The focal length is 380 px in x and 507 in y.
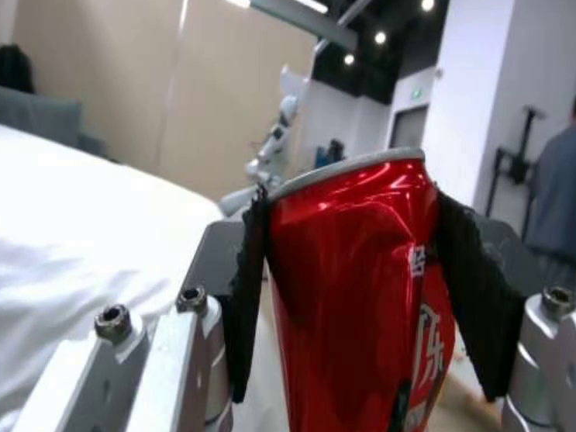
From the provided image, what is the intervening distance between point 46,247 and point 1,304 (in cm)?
6.7

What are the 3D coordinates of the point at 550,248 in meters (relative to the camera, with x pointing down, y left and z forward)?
(0.151, -1.634, 2.216)

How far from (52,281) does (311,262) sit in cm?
45.6

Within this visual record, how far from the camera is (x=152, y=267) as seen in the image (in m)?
0.521

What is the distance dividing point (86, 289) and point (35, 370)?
80 millimetres

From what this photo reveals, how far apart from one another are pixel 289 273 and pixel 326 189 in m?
0.022

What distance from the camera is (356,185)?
112mm

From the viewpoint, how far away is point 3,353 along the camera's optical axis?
1.394ft

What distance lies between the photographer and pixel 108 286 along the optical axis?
0.484 metres

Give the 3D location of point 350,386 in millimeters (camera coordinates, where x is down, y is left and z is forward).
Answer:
(39, -19, 113)

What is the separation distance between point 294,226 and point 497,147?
13.276 feet

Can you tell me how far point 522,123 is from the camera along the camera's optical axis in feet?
11.691

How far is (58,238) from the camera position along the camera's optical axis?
0.498 metres

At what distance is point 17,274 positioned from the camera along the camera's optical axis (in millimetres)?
458

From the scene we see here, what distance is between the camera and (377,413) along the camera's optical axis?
0.363 ft

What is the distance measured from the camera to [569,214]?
2.186 metres

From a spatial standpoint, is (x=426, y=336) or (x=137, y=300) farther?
(x=137, y=300)

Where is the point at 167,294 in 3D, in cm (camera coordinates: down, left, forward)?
(7.7, 15.6, 50.7)

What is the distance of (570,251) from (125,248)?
253.2 cm

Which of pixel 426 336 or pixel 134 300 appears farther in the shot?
pixel 134 300
